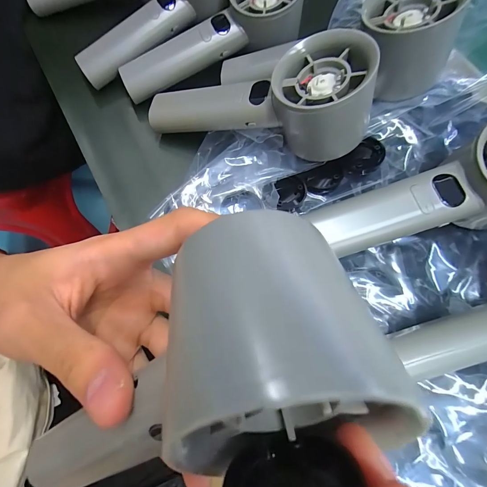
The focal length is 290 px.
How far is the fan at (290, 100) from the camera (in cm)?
21.1
